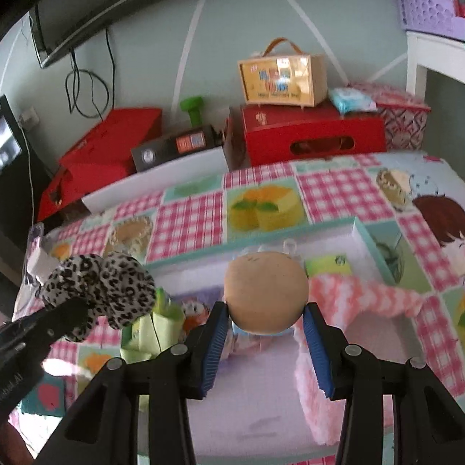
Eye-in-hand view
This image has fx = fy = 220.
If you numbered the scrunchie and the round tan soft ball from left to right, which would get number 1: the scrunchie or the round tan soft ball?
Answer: The scrunchie.
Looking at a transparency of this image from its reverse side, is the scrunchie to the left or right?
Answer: Right.
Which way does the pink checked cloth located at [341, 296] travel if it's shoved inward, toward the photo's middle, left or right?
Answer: Left.
